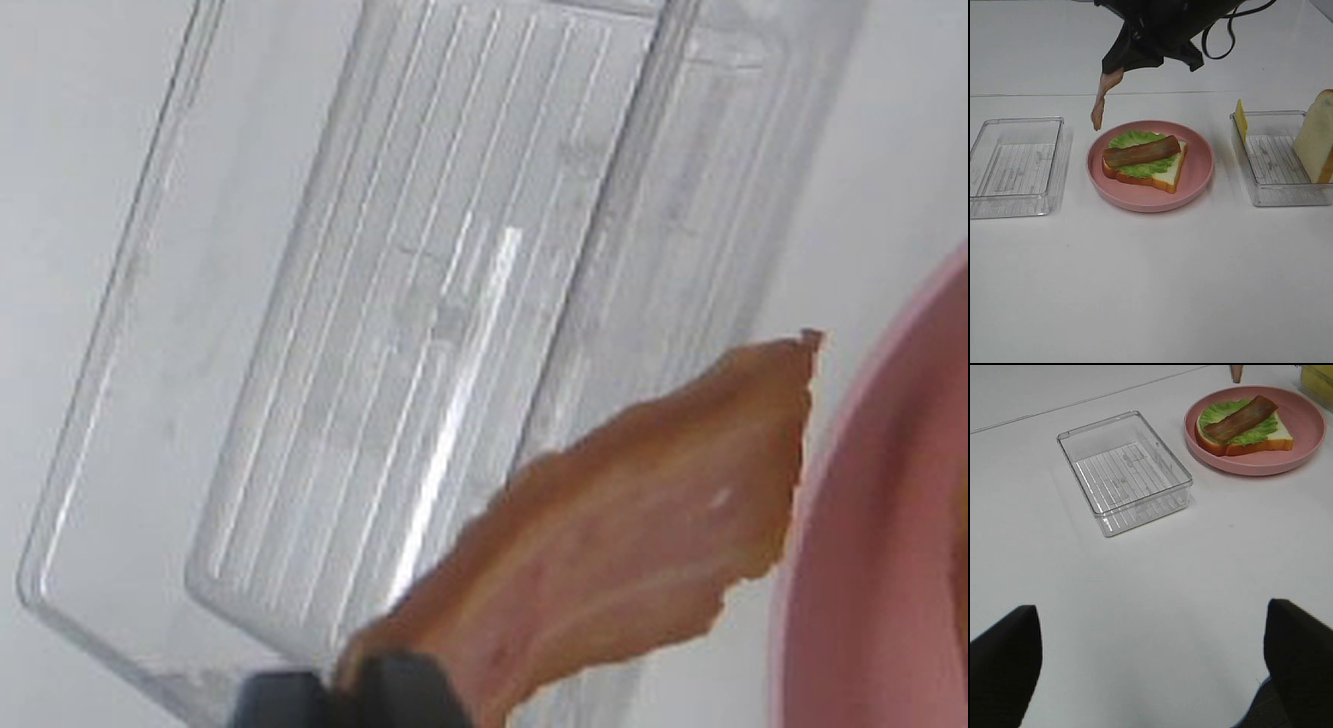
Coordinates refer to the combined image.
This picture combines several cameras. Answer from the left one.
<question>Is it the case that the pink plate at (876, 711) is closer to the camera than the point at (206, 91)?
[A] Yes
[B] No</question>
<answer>[A]</answer>
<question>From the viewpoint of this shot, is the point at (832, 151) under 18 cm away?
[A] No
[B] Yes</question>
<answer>[A]</answer>
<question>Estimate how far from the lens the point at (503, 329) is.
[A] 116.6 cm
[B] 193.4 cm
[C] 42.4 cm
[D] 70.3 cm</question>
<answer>[C]</answer>
